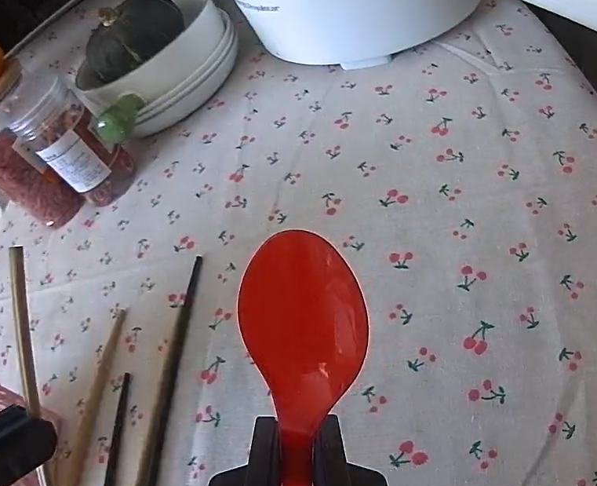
Need depth of the red spoon @ [302, 327] from the camera. Use a full sentence. -> From where the picture was taken, the red spoon @ [302, 327] is about 124 millimeters away.
What depth would a depth sensor at the camera report for point [340, 261]? Use a full sentence. -> The image puts point [340, 261] at a depth of 129 millimeters.
Distance to point [145, 10] exceeds distance to point [442, 478] by how much? Use a full sentence. -> The depth of point [145, 10] exceeds that of point [442, 478] by 199 millimeters.
Compute the depth of point [261, 13] in camera coordinates. Use a full sentence. -> Measured from the camera, point [261, 13] is 355 millimeters away.
Give me the depth of point [82, 123]. Use a full sentence. -> In camera coordinates, point [82, 123] has a depth of 358 millimeters.
